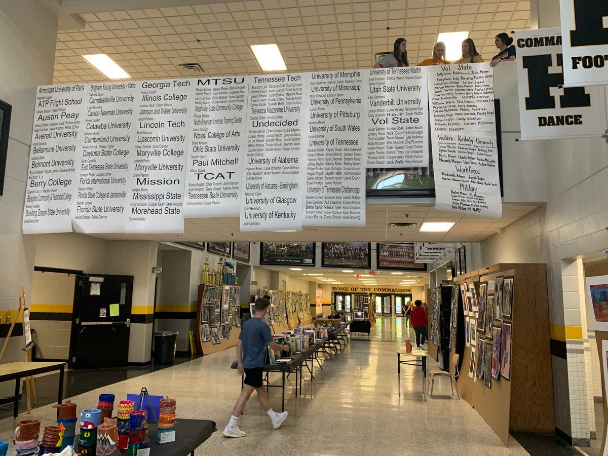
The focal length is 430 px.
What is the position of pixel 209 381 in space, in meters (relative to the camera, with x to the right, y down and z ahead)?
(-1.83, 2.95, 8.27)

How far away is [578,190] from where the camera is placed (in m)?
4.52

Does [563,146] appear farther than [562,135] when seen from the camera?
Yes

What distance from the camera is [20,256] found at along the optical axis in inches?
223

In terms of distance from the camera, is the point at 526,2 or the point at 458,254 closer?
the point at 526,2

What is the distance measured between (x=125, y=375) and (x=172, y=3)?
23.4ft

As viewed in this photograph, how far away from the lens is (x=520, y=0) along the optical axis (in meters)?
6.73

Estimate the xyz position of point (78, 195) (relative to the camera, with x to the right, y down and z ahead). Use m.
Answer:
(-2.70, -0.39, 5.14)

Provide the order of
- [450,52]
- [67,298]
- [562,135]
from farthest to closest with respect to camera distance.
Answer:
[67,298]
[450,52]
[562,135]

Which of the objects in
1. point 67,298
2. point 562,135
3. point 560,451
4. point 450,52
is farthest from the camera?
point 67,298

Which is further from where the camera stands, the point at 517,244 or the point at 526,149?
the point at 517,244

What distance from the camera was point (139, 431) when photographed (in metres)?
2.39

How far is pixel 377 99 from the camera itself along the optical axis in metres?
4.85

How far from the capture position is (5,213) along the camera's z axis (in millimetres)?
5215

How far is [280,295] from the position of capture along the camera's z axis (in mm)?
20828

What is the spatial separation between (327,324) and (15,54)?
1178 centimetres

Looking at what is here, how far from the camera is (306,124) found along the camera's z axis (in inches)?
193

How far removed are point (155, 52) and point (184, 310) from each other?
6838 millimetres

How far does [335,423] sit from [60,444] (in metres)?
4.12

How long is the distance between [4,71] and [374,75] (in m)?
4.55

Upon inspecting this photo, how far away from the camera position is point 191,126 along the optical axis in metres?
5.12

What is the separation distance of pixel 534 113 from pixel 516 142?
211cm

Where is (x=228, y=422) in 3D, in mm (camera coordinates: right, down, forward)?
(-954, 2464, 5457)
